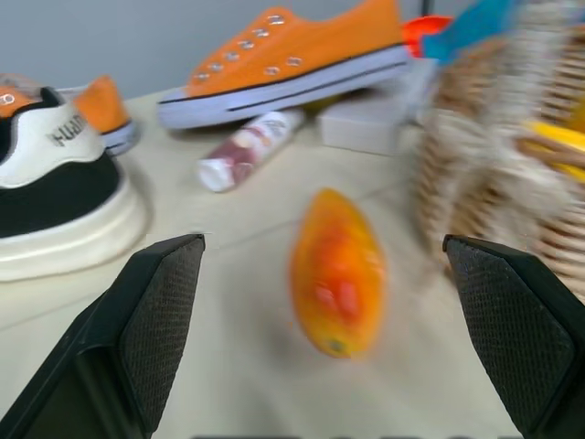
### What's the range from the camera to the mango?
17.8 cm

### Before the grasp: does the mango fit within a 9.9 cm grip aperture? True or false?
True

